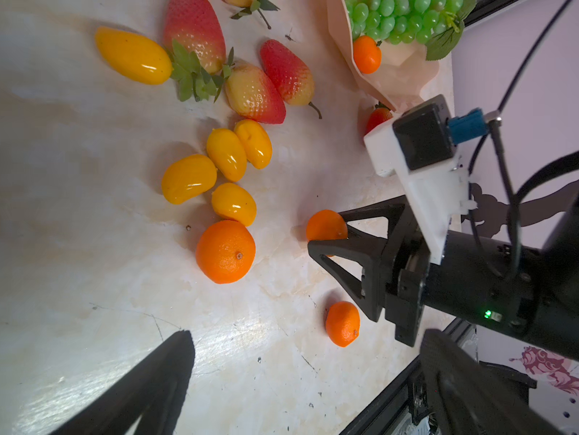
<question>the surface at <568, 92> vs the surface at <536, 338>, which is further away</question>
<answer>The surface at <568, 92>.</answer>
<question>Estimate the real-world distance between the surface at <536, 338> and the surface at <534, 61>. Measure in cm.</question>
<answer>Around 74.3 centimeters.</answer>
<question>Give me the range from the camera to the surface at <534, 61>. Measure in cm.</question>
<answer>Around 54.2 centimeters.</answer>
<question>Tell me how far into the scene the surface at <301, 110> sits, measured from the camera. Measure in cm.</question>
<answer>Around 25.5 centimeters.</answer>
<question>Give the 3D distance separating the surface at <43, 186> and the surface at <568, 92>. Measure in cm.</question>
<answer>Around 88.2 centimeters.</answer>
<question>I'd like to know the distance between the surface at <321, 201> and the surface at <129, 361>. Measure in cm.</question>
<answer>Around 20.2 centimeters.</answer>
<question>Guess how far the surface at <321, 201> is from the lens. Measure in cm.</question>
<answer>Around 27.1 centimeters.</answer>
<question>How far away does the surface at <129, 361> sit from the point where this was shot? Measure in cm.</question>
<answer>Around 15.8 centimeters.</answer>
